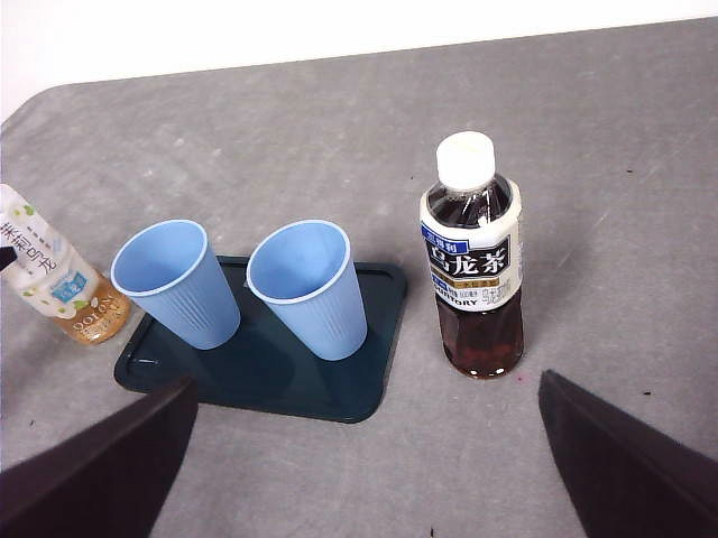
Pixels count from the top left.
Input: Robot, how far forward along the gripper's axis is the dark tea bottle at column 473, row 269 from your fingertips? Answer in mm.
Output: 171
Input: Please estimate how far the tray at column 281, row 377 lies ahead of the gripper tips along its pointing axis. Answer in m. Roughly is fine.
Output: 0.27
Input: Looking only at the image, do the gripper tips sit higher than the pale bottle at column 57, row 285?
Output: No
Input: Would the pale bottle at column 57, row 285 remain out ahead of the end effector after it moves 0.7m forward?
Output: No
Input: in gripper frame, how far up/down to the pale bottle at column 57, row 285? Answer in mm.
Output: 105 down
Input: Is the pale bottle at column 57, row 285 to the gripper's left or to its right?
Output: left
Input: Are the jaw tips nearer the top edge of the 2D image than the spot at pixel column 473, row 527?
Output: Yes
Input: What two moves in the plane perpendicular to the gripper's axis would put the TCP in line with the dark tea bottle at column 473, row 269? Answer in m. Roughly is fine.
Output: 0.06 right and 0.04 down
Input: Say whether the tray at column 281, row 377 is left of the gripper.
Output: Yes
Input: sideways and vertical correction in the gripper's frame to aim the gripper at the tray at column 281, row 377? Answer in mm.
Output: 76 left and 177 down
